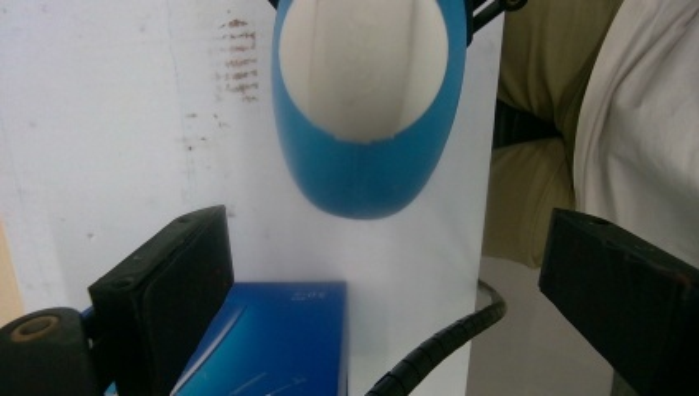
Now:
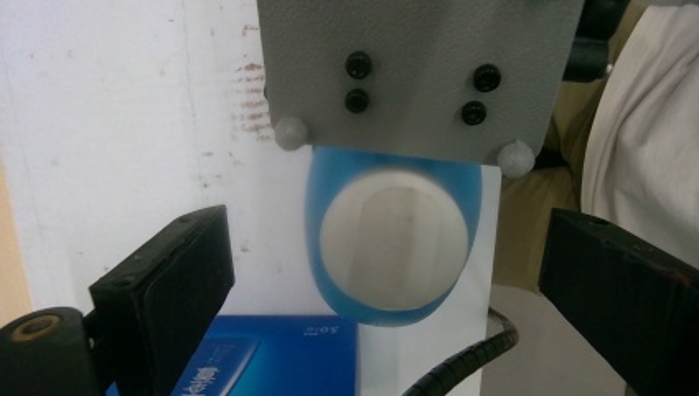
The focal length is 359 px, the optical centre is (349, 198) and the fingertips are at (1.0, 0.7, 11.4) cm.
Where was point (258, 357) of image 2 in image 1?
[242, 321]
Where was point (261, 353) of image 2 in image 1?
[246, 318]
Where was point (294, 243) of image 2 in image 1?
[281, 208]
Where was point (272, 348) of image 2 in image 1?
[258, 313]
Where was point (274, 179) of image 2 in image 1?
[260, 141]
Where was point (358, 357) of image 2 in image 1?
[346, 320]
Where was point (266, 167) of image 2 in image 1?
[251, 129]
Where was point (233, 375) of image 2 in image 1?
[214, 340]
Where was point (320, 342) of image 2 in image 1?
[307, 306]
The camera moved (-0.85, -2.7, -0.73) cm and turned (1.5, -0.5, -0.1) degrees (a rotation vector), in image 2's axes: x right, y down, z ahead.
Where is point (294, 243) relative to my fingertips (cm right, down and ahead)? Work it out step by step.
Same point in image 1: (281, 208)
Lens distortion: small
Corrected for the turn = (281, 208) rotated by (-1.5, 0.5, 0.1) degrees = (284, 217)
Disparity in y = 217 - 243 = -26 px
Pixels from centre = 217 - 198 = 19 px
Depth = (focal length × move down - pixels from centre × move ahead) / disparity = (359 × (-2.7) - 19 × (-0.73)) / (-26) = (-969.3 - (-13.87)) / (-26) = -955.43 / (-26) = 36.7 cm
Right of the camera = (x - centre x) × depth / focal length = (294 - 349) × 36.7 / 359 = -5.6 cm
Down from the camera = (y - centre y) × depth / focal length = (243 - 198) × 36.7 / 359 = 4.6 cm
Offset = (right, down, depth) - fingertips = (-5.6, 4.6, 36.7) - (1.0, 0.7, 11.4) = (-6.6, 3.9, 25.3) cm
Between the fingers? no
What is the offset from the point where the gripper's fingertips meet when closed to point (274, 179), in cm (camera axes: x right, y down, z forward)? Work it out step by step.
Same point in image 1: (260, 141)
Lens distortion: small
Corrected for the turn = (260, 141) rotated by (-1.5, 0.5, 0.1) degrees = (264, 151)
Disparity in y = 151 - 179 = -28 px
Pixels from centre = 151 - 198 = -47 px
Depth = (focal length × move down - pixels from centre × move ahead) / disparity = (359 × (-2.7) - (-47) × (-0.73)) / (-28) = (-969.3 - 34.31) / (-28) = -1003.61 / (-28) = 35.8 cm
Right of the camera = (x - centre x) × depth / focal length = (274 - 349) × 35.8 / 359 = -7.5 cm
Down from the camera = (y - centre y) × depth / focal length = (179 - 198) × 35.8 / 359 = -1.9 cm
Offset = (right, down, depth) - fingertips = (-7.5, -1.9, 35.8) - (1.0, 0.7, 11.4) = (-8.5, -2.6, 24.4) cm
Between the fingers? no
